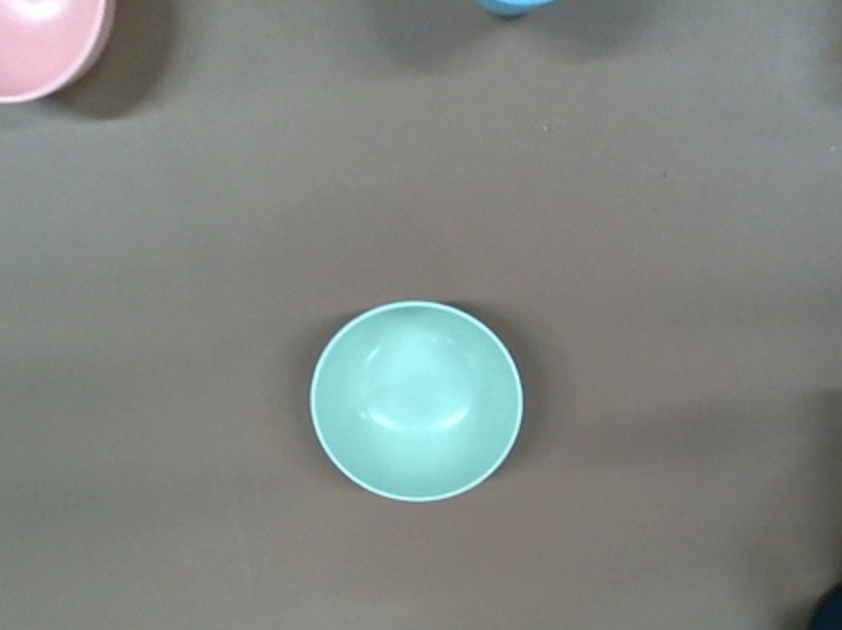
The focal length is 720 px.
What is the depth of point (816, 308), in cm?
49.9
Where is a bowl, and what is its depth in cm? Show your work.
Pixel: (416, 386)
Endpoints: (310, 402), (522, 402)
Apparent span = 522 - 310 = 212 px
Real span: about 13.8 cm
Depth = focal length * real span / apparent span = 720 * 13.8 / 212 = 46.9 cm
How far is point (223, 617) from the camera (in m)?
0.57
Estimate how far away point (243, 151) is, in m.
0.46
